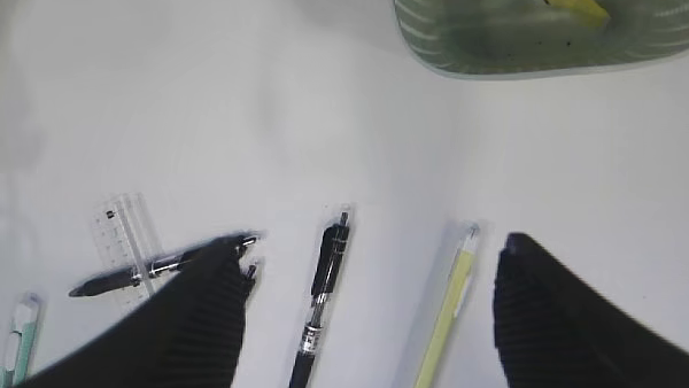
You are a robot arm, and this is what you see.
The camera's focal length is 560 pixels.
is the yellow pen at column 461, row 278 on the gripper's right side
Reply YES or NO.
YES

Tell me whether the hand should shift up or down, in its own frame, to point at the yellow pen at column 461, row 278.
Shift down.

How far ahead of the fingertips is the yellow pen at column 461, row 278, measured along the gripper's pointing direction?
169 millimeters from the fingertips.

